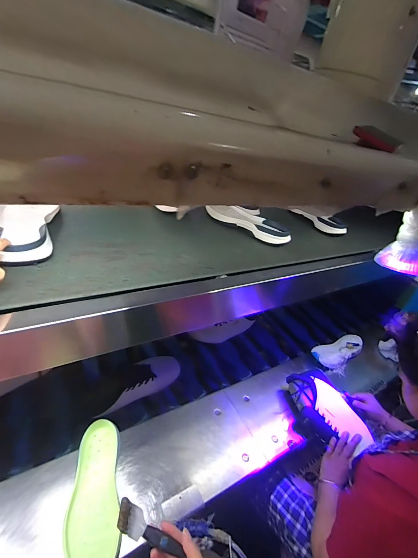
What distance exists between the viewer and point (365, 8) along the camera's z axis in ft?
2.753

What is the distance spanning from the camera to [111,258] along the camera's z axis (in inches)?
24.70

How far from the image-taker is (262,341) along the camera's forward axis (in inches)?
48.17

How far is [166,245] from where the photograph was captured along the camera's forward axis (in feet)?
2.653

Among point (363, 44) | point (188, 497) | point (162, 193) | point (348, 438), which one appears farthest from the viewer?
point (363, 44)

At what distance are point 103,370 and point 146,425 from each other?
0.252 m

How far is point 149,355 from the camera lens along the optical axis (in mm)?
1021

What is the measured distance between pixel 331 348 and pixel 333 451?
1.436ft

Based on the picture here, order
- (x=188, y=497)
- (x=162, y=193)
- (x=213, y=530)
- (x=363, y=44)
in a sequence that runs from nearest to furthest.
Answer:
1. (x=162, y=193)
2. (x=213, y=530)
3. (x=188, y=497)
4. (x=363, y=44)

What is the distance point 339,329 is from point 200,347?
29.37 inches

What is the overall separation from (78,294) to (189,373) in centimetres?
60.3

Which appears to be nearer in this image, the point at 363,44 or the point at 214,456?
the point at 214,456

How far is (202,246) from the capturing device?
32.51 inches

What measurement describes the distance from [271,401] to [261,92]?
82.0 cm

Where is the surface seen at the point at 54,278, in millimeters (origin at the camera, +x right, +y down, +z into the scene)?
(-285, 2, 522)

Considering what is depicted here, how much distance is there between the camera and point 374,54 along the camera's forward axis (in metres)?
0.844

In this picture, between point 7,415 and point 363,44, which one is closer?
point 7,415

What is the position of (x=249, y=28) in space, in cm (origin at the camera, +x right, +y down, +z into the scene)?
(11.9, -70.2, 81.0)

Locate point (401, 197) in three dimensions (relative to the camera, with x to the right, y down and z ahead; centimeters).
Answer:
(36.3, -15.1, 50.4)

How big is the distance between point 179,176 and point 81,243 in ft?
1.663

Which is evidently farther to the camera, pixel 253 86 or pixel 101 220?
pixel 101 220

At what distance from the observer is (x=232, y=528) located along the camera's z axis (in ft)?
2.926

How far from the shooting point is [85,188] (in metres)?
0.242
